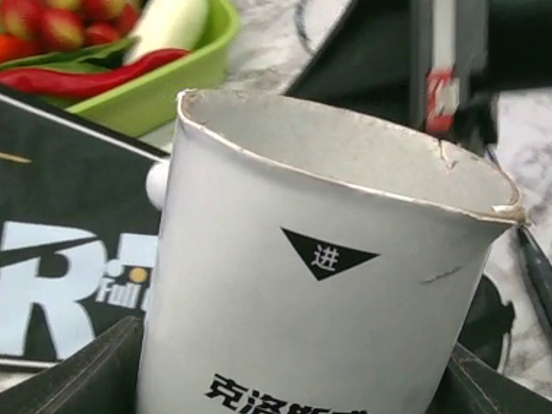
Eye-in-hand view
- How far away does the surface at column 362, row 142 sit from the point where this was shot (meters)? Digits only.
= 0.138
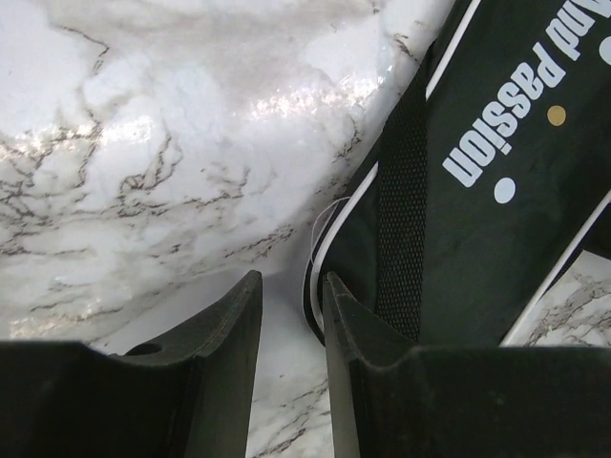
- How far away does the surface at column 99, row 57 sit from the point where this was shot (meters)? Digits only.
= 0.129
